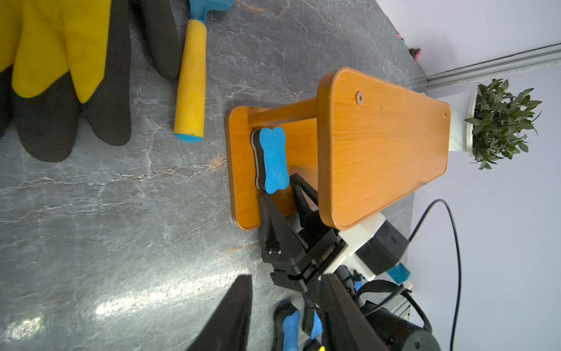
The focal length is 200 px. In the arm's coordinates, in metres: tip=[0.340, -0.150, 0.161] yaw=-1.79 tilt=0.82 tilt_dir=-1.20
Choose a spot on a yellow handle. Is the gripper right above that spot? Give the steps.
Yellow handle: at (191, 90)
Spot straight below the gripper: (190, 220)
Error right in the picture ≈ -0.004 m
Error up in the picture ≈ 0.115 m
Picture right, in the arm's axes = (cos(yaw), sin(yaw)) = (cos(-1.79), sin(-1.79)) = (-0.217, -0.976)
Picture up, in the arm's axes = (-sin(yaw), cos(yaw)) = (0.976, -0.217)
Move = error right × picture right + error up × picture up = -0.004 × (-0.217, -0.976) + 0.115 × (0.976, -0.217) = (0.113, -0.021) m
New position = tip + move = (0.340, -0.150) + (0.113, -0.021) = (0.453, -0.171) m
Distance to move = √(0.113² + (-0.021)²) = 0.115 m
Lined up (within 0.02 m)? 0.115 ≥ 0.02, so no
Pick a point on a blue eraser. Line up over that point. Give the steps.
Blue eraser: at (267, 139)
Spot straight below the gripper: (190, 220)
Error right in the picture ≈ 0.072 m
Error up in the picture ≈ 0.080 m
Picture right, in the arm's axes = (cos(yaw), sin(yaw)) = (cos(-1.79), sin(-1.79)) = (-0.217, -0.976)
Picture up, in the arm's axes = (-sin(yaw), cos(yaw)) = (0.976, -0.217)
Move = error right × picture right + error up × picture up = 0.072 × (-0.217, -0.976) + 0.080 × (0.976, -0.217) = (0.062, -0.088) m
New position = tip + move = (0.340, -0.150) + (0.062, -0.088) = (0.402, -0.238) m
Distance to move = √(0.062² + (-0.088)²) = 0.108 m
Lined up before the move (within 0.02 m)? 0.108 ≥ 0.02, so no
